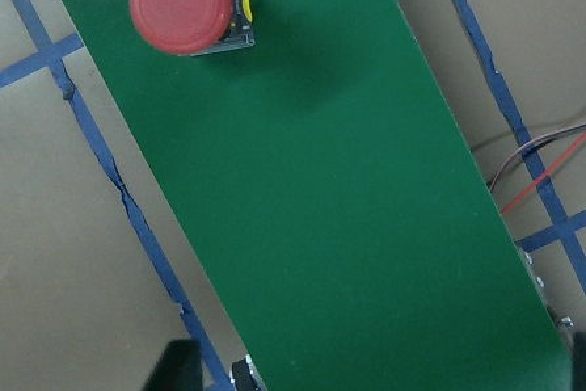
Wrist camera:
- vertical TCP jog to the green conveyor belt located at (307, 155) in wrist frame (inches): 1.1 up
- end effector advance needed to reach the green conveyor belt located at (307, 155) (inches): 6.0
